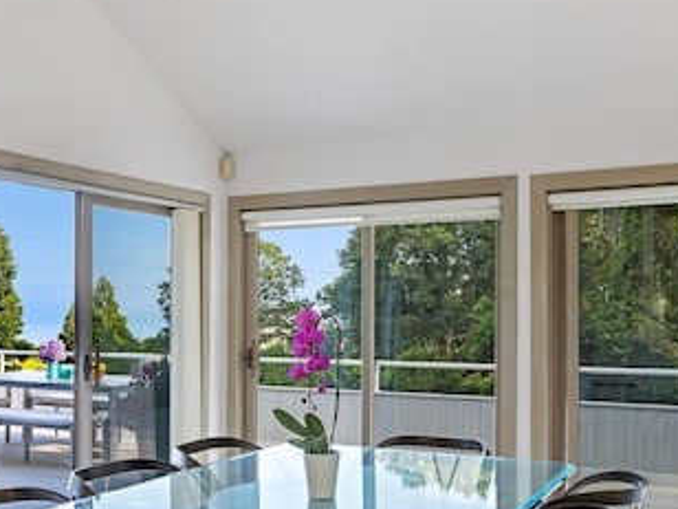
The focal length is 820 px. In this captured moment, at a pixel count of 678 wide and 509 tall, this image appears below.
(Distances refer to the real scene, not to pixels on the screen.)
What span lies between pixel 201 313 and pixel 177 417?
705 millimetres

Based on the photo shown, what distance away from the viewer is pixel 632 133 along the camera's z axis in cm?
457

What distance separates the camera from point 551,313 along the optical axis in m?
4.75

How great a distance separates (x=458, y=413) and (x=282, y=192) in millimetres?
1847

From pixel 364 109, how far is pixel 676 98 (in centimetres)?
172

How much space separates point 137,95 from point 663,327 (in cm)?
332

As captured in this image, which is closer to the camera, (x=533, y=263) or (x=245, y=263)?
(x=533, y=263)

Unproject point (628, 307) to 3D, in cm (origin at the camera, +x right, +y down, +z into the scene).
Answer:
(164, 31, 471)

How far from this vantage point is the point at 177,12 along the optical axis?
4609 mm

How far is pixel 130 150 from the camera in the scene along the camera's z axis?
492 cm

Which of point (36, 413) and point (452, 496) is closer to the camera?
point (452, 496)

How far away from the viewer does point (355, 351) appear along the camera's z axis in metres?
5.42

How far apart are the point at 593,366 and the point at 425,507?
8.40ft

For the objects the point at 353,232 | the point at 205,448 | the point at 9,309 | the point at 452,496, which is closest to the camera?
the point at 452,496

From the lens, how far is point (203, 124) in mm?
5491

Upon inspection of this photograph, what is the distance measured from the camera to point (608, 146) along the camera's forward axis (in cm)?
462

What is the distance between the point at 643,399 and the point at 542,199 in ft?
4.17

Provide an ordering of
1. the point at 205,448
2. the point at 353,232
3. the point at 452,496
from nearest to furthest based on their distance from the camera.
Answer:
the point at 452,496, the point at 205,448, the point at 353,232

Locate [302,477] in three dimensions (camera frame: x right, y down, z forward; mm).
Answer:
(-138, 842, 3044)

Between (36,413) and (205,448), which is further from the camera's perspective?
(36,413)

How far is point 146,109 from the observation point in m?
5.06

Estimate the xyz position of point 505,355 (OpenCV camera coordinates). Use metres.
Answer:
(0.97, 0.59, 4.77)

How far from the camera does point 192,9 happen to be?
15.0ft
